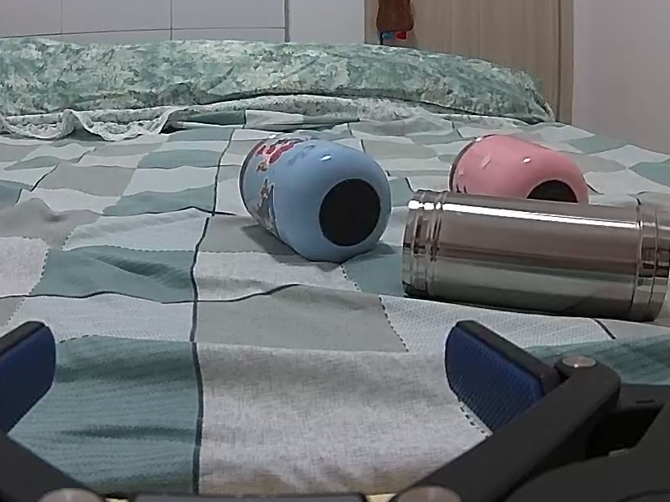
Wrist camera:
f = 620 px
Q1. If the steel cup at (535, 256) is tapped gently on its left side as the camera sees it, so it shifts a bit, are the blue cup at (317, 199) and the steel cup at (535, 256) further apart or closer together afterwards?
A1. further apart

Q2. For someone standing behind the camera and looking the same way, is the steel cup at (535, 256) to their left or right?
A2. right

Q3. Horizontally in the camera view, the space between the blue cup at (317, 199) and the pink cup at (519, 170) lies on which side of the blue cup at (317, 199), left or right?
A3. right

